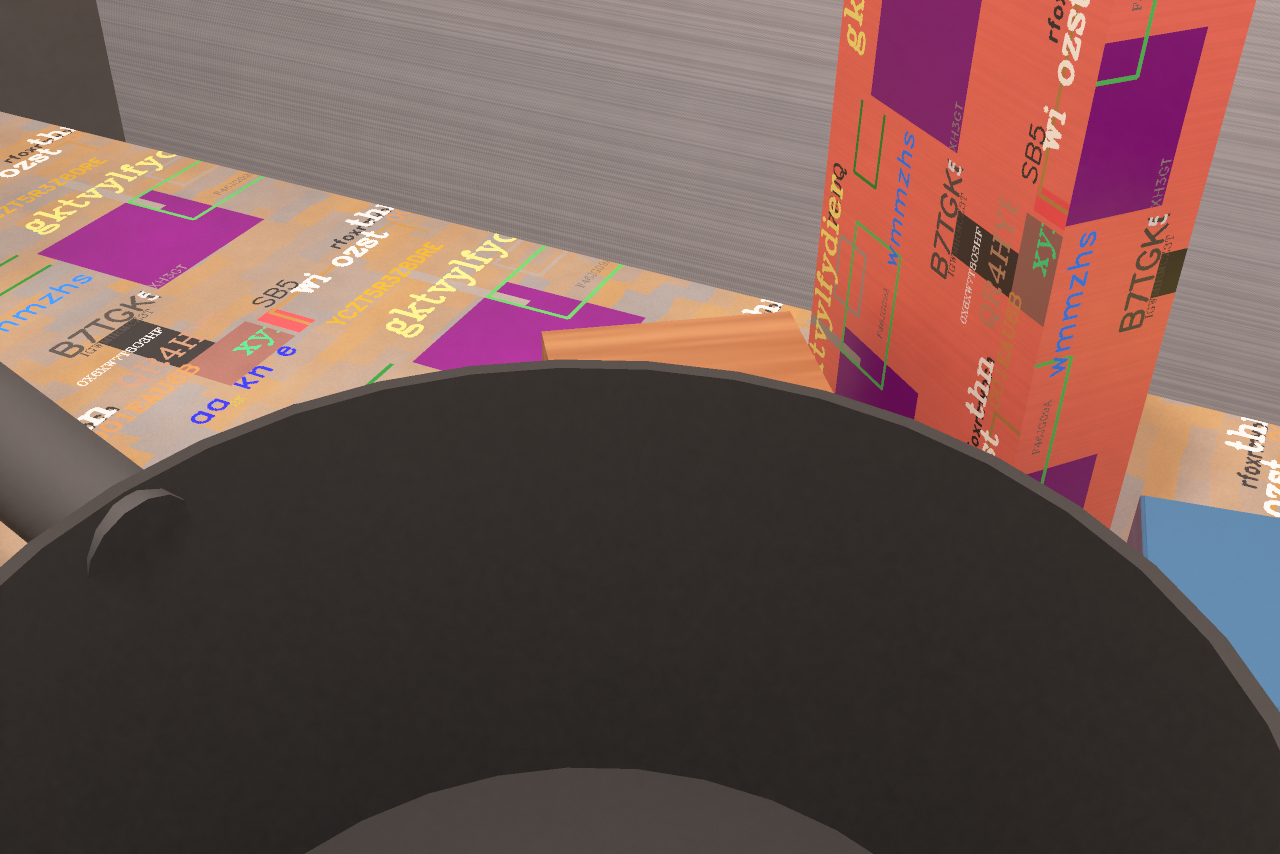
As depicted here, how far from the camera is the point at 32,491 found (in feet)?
0.78

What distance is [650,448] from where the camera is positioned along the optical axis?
279 millimetres

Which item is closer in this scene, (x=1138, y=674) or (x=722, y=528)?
(x=1138, y=674)

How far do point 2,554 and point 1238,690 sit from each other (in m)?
0.33

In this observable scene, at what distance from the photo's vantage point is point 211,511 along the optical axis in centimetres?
25.2

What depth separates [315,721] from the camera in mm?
294

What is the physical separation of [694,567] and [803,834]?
0.234ft

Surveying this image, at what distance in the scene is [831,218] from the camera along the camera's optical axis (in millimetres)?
385

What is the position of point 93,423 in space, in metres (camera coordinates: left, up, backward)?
(0.175, 0.001, -0.448)

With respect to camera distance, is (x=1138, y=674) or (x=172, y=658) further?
(x=172, y=658)

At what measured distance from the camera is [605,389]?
0.892 feet

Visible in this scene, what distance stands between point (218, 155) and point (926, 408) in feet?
2.04

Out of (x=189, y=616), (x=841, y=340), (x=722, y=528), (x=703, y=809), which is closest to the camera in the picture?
(x=189, y=616)

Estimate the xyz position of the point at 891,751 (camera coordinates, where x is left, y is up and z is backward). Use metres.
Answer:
(-0.053, -0.068, -0.295)

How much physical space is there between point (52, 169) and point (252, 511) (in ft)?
1.32

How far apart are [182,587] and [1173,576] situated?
0.644 ft

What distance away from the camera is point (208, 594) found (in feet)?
0.85

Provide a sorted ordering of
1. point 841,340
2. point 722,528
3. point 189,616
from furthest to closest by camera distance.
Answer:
point 841,340
point 722,528
point 189,616

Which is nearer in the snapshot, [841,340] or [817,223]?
[841,340]

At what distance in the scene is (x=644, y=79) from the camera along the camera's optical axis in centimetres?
70.5

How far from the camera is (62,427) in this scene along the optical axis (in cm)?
24.6

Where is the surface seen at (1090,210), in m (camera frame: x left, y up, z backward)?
(-0.096, 0.046, -0.297)

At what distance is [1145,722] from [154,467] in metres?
0.17
